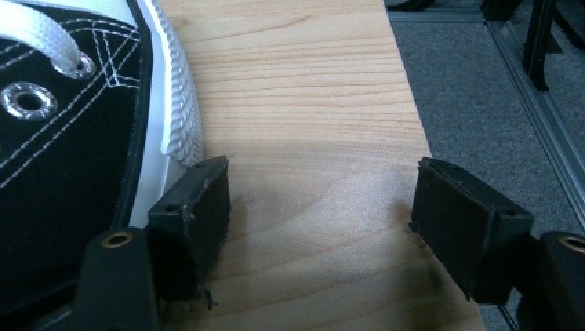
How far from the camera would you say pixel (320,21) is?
159 mm

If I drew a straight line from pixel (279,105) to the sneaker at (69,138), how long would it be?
78 mm

